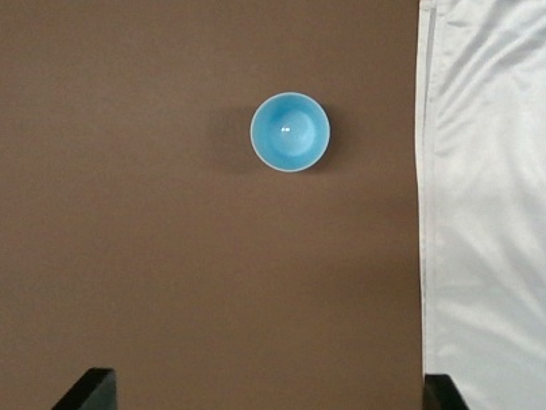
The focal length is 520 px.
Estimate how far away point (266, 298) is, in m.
0.61
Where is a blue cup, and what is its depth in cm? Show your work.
Pixel: (289, 126)
Edge pixels: (290, 92), (290, 171)
Apparent size = 171 - 92 = 79 px
Real size ≈ 8.5 cm
Distance = focal length * real size / apparent size = 520 * 8.5 / 79 = 55.9 cm
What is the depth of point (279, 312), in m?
0.61
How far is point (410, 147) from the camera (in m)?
0.59
